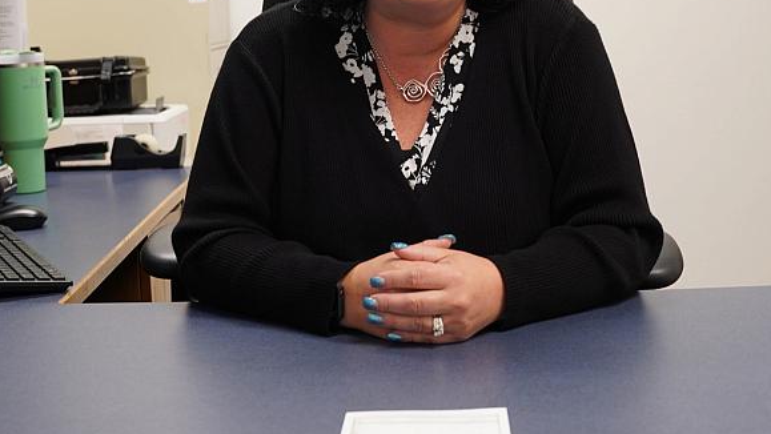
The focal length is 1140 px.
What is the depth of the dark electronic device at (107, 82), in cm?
276.2
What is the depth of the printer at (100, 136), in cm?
263.3
